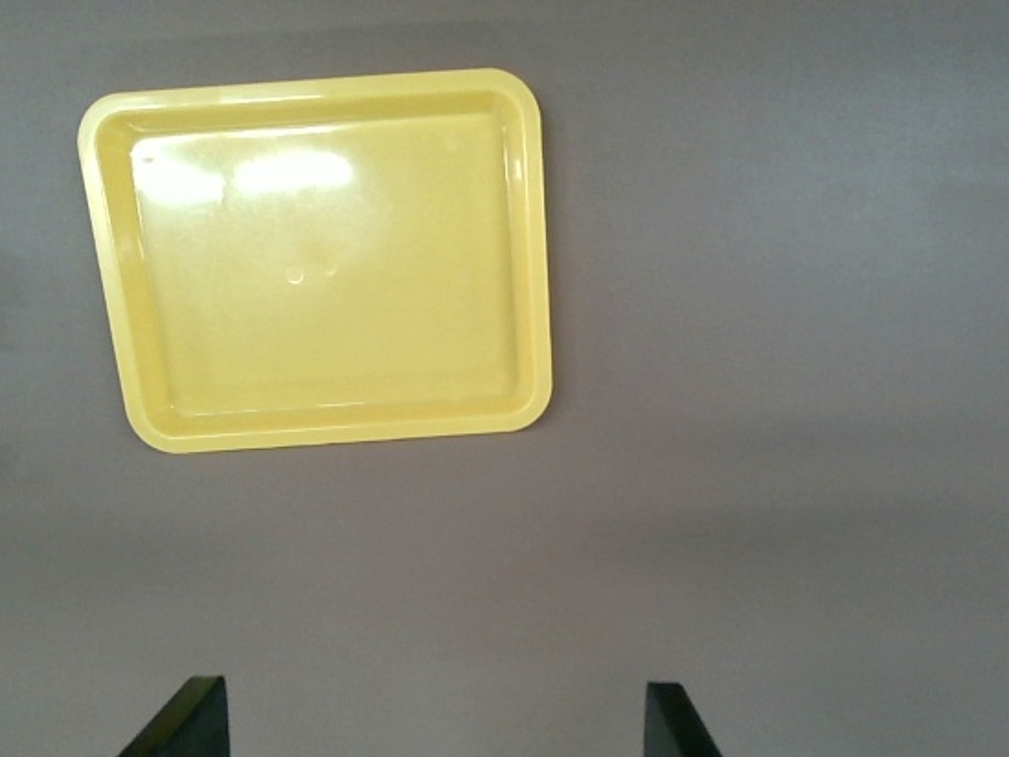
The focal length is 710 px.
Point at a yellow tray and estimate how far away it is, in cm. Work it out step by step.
Location: (331, 250)
Edge pixels: (101, 276), (546, 247)
Span in pixels = sqrt((546 - 101)**2 + (276 - 247)**2) = 446 px
Physical span ~ 33.4 cm
Depth = focal length * physical span / span in pixels = 710 * 33.4 / 446 = 53.2 cm
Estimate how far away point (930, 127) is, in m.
0.541
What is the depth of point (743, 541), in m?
0.616
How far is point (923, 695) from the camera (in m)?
0.653
